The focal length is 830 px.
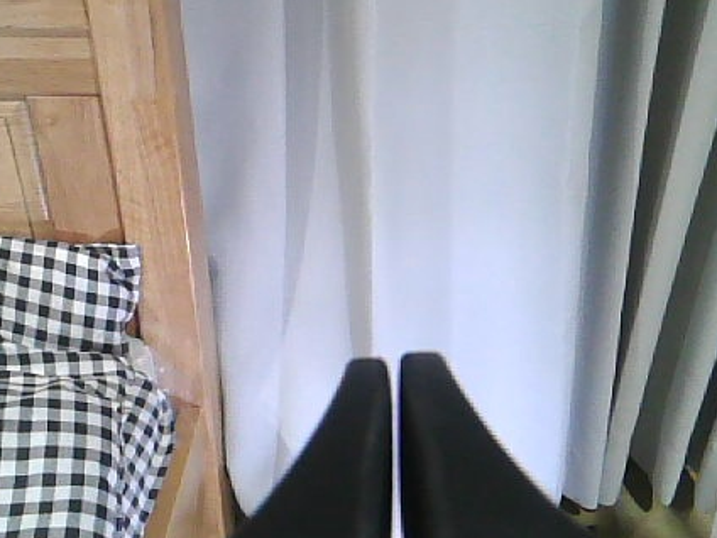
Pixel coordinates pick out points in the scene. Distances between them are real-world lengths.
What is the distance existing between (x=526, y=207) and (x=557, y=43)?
0.173m

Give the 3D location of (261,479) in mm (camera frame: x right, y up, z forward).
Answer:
(-109, -237, 978)

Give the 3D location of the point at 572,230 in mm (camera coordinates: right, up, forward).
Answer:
(226, 40, 878)

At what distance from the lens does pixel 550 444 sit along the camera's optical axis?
0.996 m

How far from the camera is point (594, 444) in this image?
3.872ft

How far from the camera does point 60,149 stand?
0.751 meters

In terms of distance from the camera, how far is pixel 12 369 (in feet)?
2.412

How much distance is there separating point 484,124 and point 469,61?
6.6 centimetres

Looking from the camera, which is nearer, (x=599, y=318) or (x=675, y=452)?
(x=599, y=318)

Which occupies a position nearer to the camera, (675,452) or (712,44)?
(712,44)

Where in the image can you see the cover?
(0,410)

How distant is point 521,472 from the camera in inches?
3.37

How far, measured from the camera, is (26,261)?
2.548 ft

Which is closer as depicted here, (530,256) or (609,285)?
(530,256)

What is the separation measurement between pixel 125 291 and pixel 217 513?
1.046ft

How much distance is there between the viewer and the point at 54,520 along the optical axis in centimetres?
61.5

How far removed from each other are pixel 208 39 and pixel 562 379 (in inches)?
21.14

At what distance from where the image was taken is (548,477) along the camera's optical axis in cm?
101.8
